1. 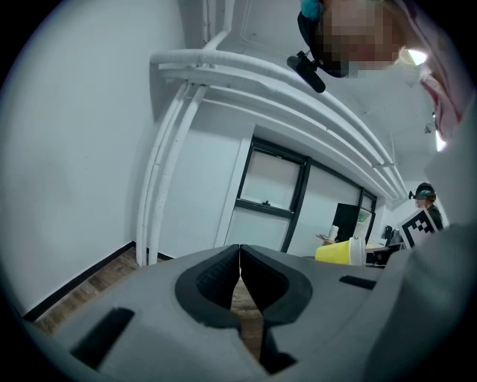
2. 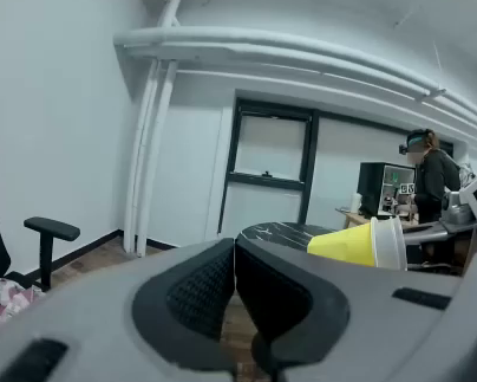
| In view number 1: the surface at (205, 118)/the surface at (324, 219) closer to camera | the surface at (205, 118) |
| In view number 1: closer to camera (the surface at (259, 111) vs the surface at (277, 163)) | the surface at (259, 111) |
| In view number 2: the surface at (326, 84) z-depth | 5 ft |
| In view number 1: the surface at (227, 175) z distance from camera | 4 ft |
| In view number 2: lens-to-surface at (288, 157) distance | 7 ft |
